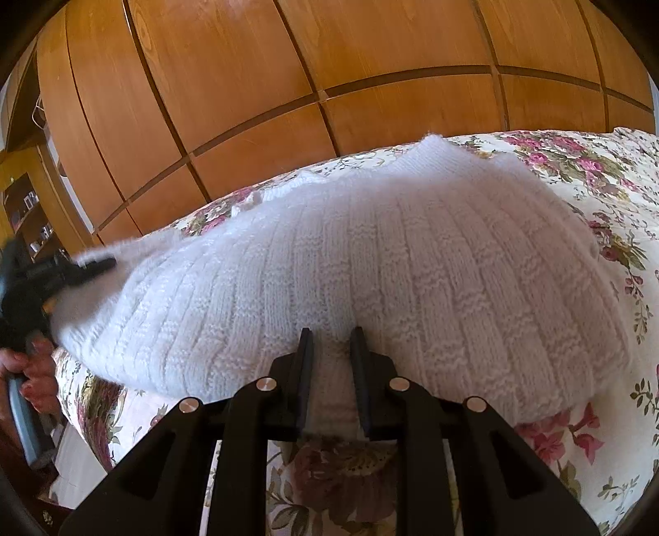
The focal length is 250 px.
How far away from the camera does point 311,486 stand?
0.221ft

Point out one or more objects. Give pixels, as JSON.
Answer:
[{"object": "floral bedspread", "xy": [593, 194]}]

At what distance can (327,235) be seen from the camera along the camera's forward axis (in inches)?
5.62

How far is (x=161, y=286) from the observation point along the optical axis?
16.4 centimetres

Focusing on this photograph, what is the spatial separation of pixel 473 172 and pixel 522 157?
17.0 centimetres

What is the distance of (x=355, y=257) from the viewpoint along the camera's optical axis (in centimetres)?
12.7

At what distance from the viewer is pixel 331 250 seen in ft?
0.438

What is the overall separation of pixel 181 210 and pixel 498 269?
804 mm

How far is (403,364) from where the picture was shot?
0.307 ft

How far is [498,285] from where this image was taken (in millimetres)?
98

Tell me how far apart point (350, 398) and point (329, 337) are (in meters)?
0.029

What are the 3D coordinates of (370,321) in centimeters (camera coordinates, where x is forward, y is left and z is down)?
(10.7, -1.8, 1.9)

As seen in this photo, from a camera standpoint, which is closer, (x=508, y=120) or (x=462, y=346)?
(x=462, y=346)

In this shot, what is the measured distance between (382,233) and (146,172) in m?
0.798

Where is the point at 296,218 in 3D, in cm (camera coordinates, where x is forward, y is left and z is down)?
(17.1, 2.3, -4.0)

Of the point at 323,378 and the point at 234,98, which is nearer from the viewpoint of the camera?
the point at 323,378

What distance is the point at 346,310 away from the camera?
0.113 metres

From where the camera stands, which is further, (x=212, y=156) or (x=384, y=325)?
(x=212, y=156)
